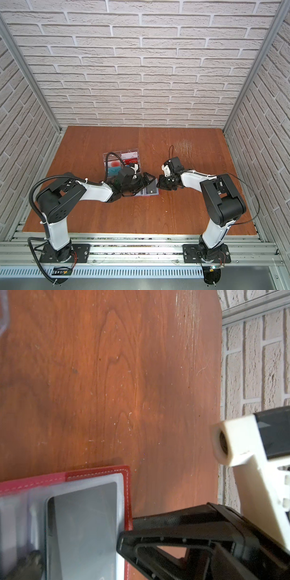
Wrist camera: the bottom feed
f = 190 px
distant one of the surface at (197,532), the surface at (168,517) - the surface at (168,517)
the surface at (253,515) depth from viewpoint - 6 inches
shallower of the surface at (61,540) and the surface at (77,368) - the surface at (61,540)
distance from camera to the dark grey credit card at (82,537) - 4 inches
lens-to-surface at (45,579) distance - 3 inches
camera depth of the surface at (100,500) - 5 inches
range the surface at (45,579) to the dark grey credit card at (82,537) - 1 inch
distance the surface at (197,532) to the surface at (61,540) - 3 inches
